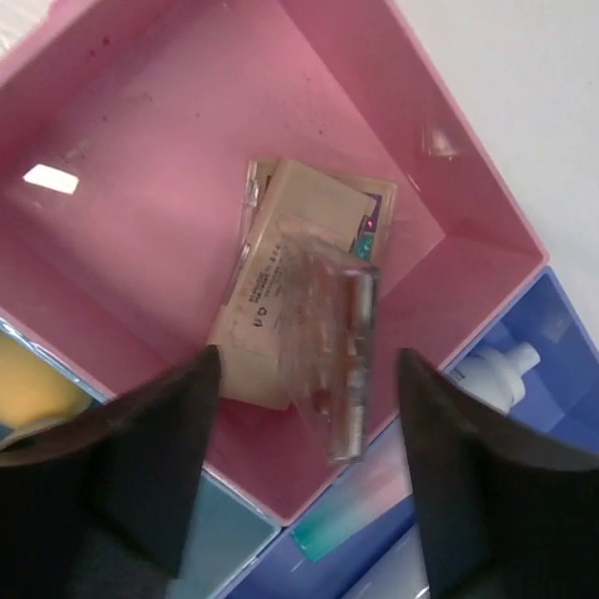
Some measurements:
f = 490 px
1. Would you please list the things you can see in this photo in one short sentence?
There are pink, blue and bluish-grey bins, a beige printed package, a clear plastic item, a white bottle, a tube with a teal end, a yellow rounded object and two dark gripper fingers.
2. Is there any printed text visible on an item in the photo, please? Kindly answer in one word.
Yes
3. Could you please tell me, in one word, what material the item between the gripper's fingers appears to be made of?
Plastic
4. How far off are the gripper fingertips from the spot at <277, 237>?
2.7 in
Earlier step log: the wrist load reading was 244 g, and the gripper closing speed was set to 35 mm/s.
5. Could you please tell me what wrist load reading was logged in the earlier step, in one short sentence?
The wrist load reading was 244 g.
